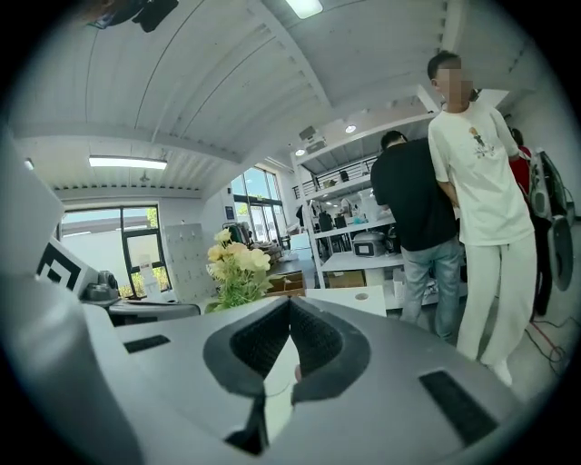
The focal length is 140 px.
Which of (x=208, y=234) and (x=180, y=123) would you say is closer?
(x=180, y=123)

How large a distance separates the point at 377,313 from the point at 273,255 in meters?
3.433

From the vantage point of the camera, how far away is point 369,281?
121.9cm

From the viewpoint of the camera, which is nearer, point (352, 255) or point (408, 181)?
point (408, 181)

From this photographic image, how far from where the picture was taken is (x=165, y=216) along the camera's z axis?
259.0 centimetres

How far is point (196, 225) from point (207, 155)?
167.5 cm

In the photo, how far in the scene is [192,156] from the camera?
1993 mm

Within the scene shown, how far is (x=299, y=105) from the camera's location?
1567 mm

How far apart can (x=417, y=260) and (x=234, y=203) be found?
15.081 ft

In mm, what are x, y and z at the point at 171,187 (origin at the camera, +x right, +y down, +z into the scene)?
(-2896, -1033, 2661)

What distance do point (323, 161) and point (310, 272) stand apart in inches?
74.73

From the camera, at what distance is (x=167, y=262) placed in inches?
99.52

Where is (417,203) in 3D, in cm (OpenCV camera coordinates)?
(71.1, -14.5, 60.0)

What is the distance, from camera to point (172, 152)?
1.669 m

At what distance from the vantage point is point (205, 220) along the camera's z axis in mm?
3406

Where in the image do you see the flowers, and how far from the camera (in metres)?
(237, 268), 0.252 metres

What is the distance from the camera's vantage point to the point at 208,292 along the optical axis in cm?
278.3

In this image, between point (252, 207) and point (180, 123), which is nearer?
point (180, 123)
